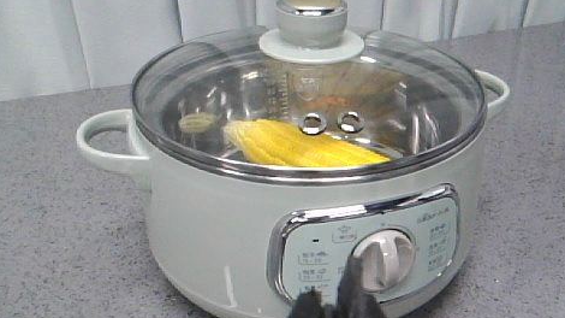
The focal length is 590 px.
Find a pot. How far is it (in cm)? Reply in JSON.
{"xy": [254, 227], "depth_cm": 32.6}
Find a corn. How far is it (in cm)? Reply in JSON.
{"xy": [271, 142], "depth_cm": 44.0}
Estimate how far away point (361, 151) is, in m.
0.41
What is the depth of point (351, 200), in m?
0.32
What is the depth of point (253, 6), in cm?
76.2
